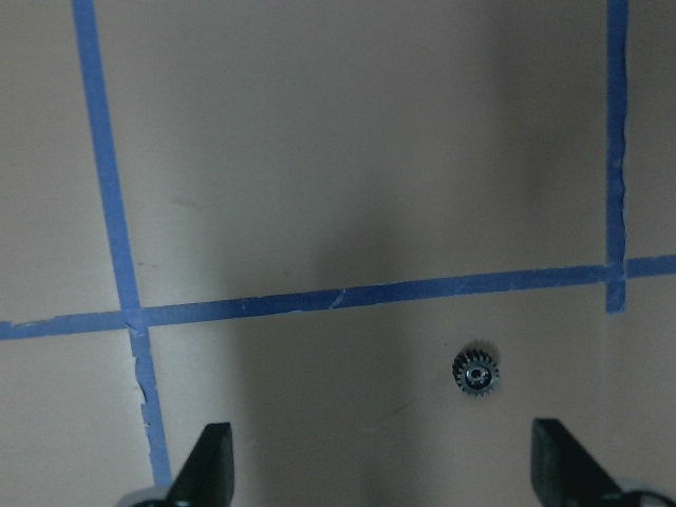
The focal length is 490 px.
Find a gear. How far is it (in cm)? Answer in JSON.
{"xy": [475, 370], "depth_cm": 25.2}
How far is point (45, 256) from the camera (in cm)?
24.4
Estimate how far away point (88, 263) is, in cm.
24.4
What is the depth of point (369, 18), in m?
0.23
